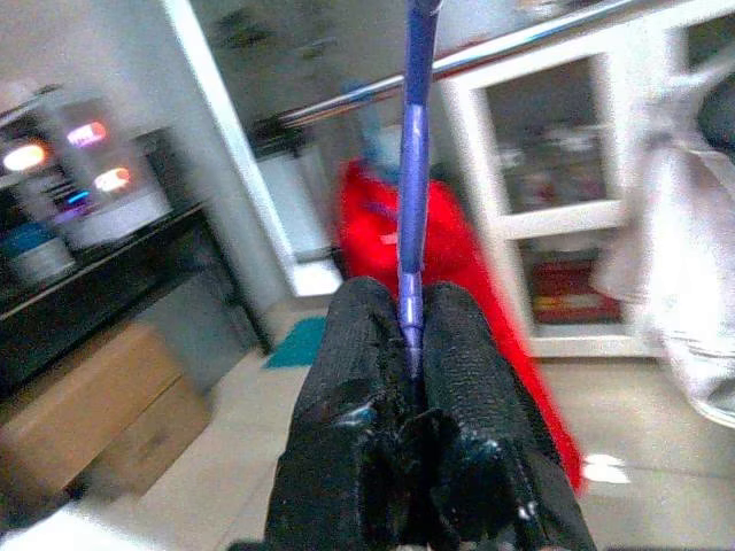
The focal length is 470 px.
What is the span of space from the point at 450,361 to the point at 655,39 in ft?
3.41

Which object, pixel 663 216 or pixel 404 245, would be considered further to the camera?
pixel 663 216

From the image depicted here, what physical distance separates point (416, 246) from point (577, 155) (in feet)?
3.43

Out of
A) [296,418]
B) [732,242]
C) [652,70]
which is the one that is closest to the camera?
[296,418]

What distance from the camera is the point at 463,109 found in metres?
1.02

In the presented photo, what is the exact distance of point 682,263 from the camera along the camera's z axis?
41.8 centimetres

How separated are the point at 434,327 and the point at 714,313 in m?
0.42

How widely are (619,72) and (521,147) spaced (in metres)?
0.23

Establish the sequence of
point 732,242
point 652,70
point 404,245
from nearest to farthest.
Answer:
1. point 404,245
2. point 732,242
3. point 652,70

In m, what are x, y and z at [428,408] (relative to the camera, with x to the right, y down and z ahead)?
(0.009, 0.019, 0.067)

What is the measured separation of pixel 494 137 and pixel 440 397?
41.61 inches

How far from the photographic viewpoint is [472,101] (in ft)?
3.30

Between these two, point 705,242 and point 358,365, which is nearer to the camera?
point 358,365

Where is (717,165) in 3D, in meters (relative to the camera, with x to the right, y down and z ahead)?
(0.301, -0.092, 0.398)

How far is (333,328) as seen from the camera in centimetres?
7.4

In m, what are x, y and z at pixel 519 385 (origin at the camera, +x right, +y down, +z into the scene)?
(0.022, 0.016, 0.067)

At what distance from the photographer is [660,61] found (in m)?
0.86

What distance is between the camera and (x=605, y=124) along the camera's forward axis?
938 mm

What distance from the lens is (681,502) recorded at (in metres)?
0.88

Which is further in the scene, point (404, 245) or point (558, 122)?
point (558, 122)

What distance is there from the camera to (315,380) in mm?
66

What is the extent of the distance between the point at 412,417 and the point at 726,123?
1.579 feet

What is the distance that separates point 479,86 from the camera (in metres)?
0.98
